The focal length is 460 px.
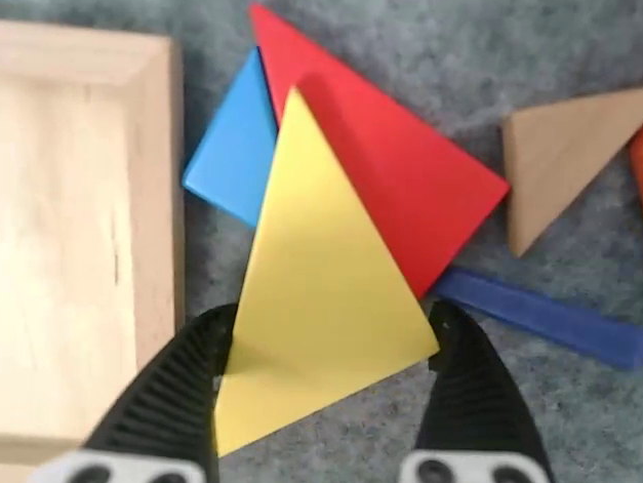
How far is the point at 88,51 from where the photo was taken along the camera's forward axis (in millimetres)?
93

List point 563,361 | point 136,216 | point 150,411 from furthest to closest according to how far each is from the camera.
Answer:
point 563,361 → point 136,216 → point 150,411

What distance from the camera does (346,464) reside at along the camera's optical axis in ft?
0.458

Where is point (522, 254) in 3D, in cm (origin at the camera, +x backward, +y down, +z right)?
(-11.7, 0.3, 5.1)

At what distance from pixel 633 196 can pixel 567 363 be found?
0.160 ft

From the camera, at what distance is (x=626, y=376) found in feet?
0.427

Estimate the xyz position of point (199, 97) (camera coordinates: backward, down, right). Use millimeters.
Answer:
(-105, -32, -27)

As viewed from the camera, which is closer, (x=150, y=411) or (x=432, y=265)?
(x=150, y=411)

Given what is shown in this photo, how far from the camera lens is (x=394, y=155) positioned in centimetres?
10.0

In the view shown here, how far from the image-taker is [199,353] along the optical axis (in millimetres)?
100

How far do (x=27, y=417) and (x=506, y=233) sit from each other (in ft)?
0.466

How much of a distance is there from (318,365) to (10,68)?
0.301 feet

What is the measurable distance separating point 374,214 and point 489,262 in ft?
0.117

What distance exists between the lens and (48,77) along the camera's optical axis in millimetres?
95

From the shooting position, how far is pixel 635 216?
0.374ft

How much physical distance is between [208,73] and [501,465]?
0.311ft

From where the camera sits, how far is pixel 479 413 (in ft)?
0.274

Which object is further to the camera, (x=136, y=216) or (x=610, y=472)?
(x=610, y=472)

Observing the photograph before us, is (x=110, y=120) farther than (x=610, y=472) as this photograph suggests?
No

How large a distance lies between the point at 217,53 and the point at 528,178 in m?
0.074

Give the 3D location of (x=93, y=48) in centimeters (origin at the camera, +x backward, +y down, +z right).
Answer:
(-9.3, -3.8, -4.5)

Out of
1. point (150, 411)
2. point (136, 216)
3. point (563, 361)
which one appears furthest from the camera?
point (563, 361)

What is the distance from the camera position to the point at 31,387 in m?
0.130
